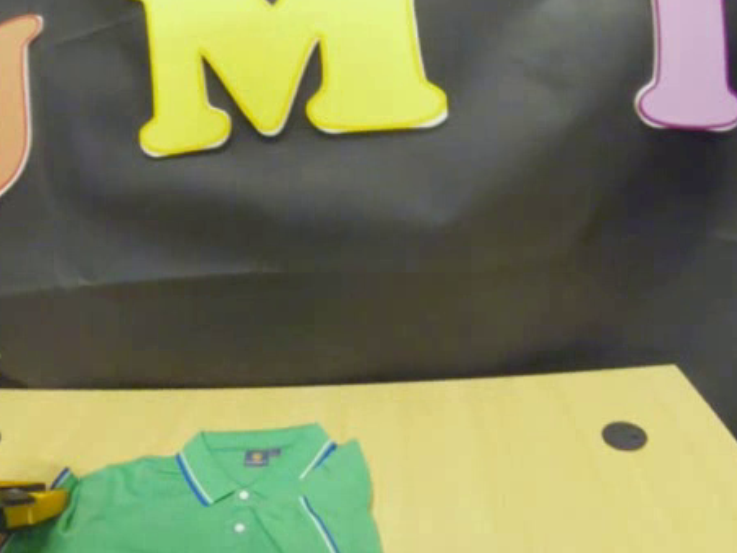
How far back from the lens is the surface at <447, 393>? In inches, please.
As far as I can tell, the surface at <447, 393> is 24.6 inches from the camera.
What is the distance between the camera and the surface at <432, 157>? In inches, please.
The camera is separated from the surface at <432, 157> by 21.9 inches.
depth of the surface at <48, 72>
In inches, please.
From where the picture was taken, the surface at <48, 72> is about 20.9 inches away.
